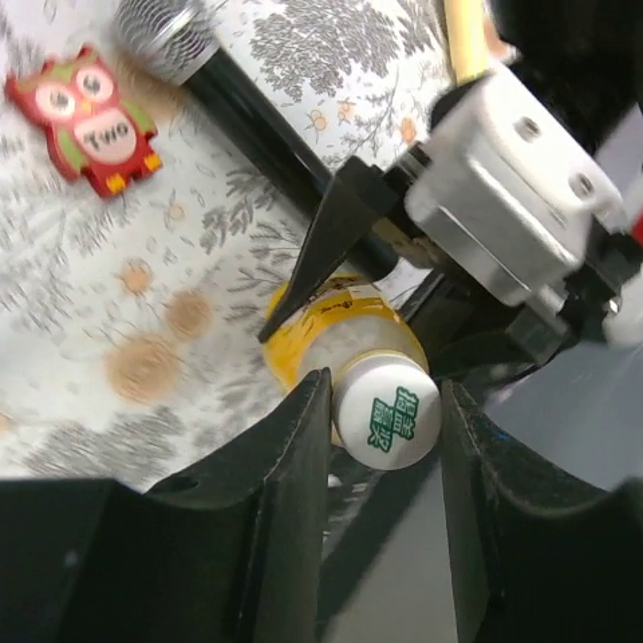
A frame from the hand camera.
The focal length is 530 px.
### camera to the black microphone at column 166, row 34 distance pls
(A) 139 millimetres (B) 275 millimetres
B

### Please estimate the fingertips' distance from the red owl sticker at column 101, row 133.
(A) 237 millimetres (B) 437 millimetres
A

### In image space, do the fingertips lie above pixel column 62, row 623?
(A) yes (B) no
A

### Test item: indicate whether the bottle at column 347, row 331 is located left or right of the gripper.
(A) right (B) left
B

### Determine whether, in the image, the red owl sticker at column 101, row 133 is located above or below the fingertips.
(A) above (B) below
A

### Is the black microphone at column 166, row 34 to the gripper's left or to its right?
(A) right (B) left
B

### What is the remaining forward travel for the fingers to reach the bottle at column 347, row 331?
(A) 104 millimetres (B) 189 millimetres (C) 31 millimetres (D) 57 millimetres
C

